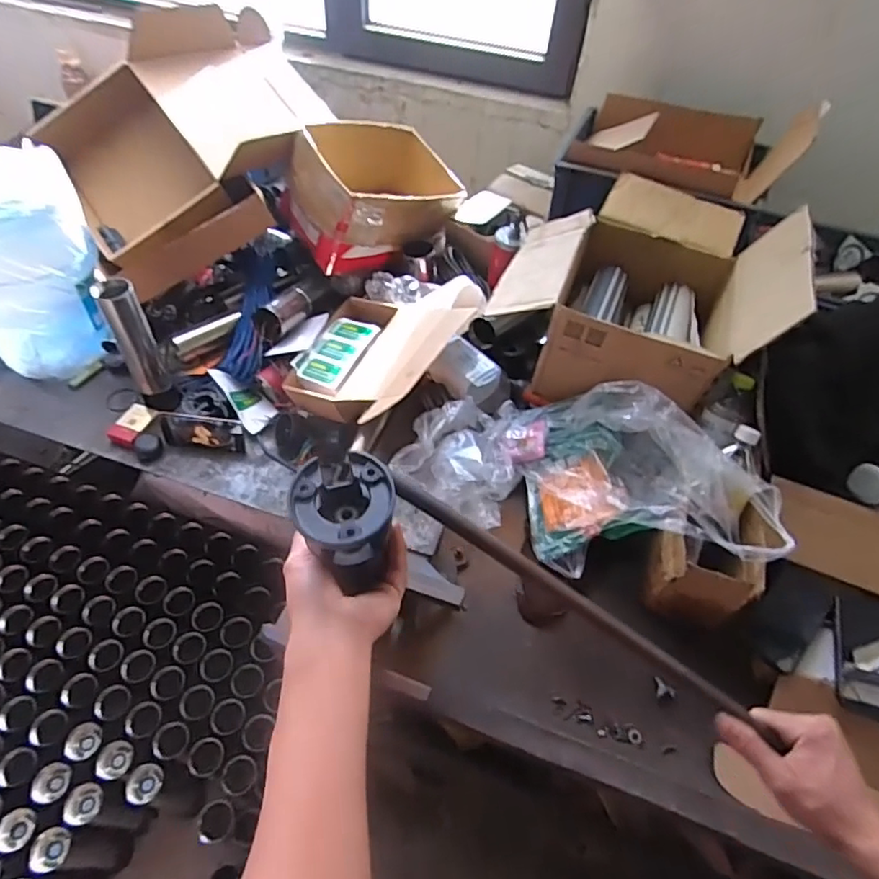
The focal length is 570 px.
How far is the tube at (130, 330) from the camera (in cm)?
108.5
